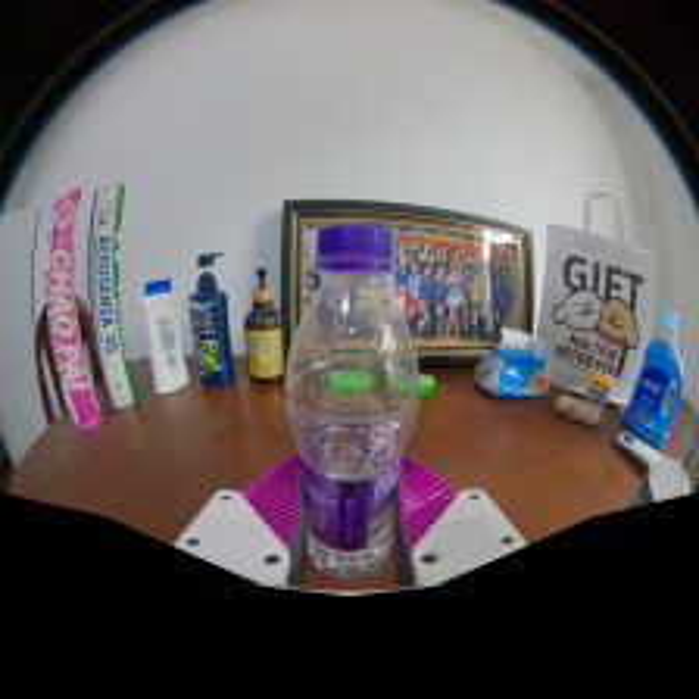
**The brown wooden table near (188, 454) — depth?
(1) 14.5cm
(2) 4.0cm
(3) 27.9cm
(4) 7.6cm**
3

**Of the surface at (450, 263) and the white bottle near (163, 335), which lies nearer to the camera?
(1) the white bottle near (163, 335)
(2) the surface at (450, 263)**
1

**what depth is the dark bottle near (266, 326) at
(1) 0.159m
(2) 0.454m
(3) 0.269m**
2

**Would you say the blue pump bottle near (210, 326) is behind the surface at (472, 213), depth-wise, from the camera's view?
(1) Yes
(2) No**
2

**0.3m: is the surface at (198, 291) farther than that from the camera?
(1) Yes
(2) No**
1

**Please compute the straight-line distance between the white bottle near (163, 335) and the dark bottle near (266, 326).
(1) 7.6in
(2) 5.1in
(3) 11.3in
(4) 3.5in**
1

